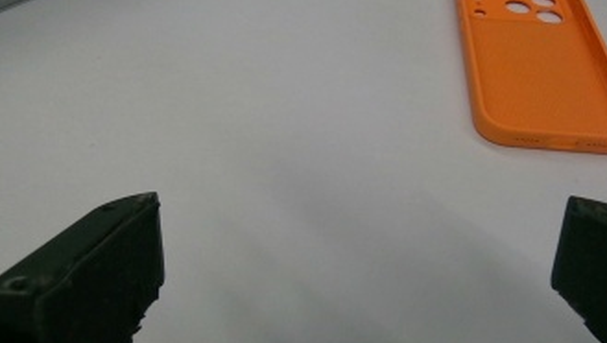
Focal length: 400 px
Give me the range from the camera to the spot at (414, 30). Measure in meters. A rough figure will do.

around 0.25m

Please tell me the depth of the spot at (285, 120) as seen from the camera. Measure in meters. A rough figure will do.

around 0.20m

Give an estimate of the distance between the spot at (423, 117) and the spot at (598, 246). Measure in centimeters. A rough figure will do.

around 13cm

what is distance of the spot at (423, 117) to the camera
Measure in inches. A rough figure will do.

around 8in

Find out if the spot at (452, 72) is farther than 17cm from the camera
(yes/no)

yes

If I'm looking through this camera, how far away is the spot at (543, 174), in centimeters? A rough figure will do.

around 17cm

